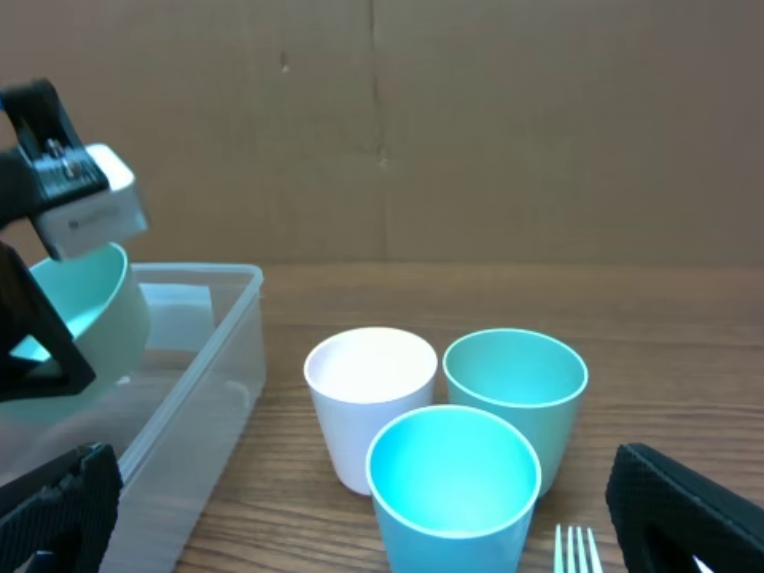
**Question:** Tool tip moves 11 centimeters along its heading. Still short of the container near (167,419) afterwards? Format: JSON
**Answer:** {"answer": true}

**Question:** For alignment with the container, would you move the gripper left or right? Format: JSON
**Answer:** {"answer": "left"}

